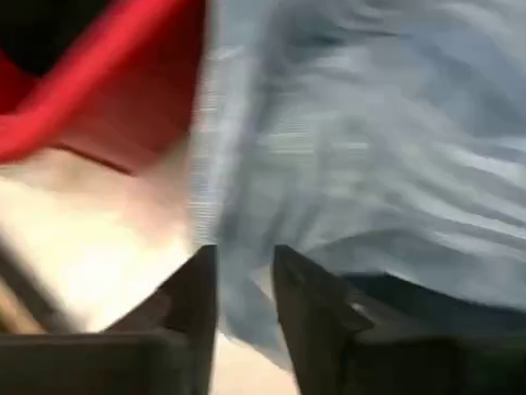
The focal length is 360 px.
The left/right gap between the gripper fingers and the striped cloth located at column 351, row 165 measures 10.4 cm right.
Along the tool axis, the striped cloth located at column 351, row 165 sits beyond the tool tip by 18.7 cm.
